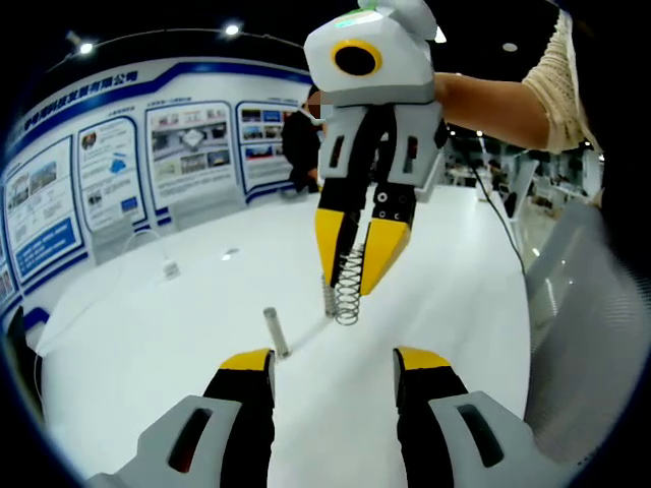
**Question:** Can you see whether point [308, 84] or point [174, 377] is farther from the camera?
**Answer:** Point [308, 84]

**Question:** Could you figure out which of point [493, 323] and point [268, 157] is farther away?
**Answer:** Point [268, 157]

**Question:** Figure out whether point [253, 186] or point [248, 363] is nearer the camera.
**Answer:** Point [248, 363]

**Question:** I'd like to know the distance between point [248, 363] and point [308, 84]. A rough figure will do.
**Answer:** 3366 mm

